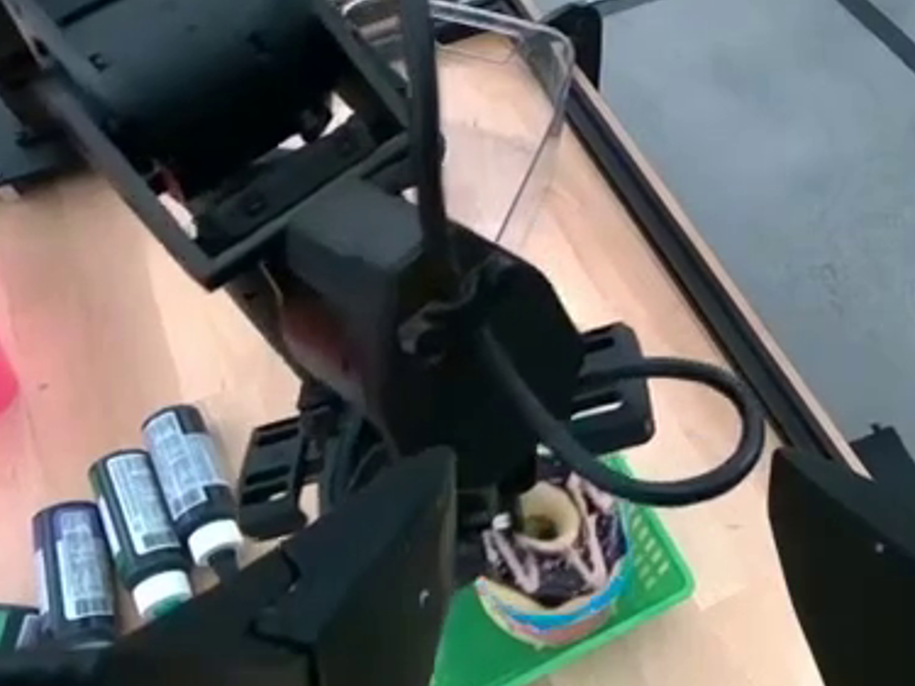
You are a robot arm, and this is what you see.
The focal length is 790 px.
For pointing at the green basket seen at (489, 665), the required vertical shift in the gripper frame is down.
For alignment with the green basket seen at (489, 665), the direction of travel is left.
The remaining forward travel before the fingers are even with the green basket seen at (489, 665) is 9.6 in.
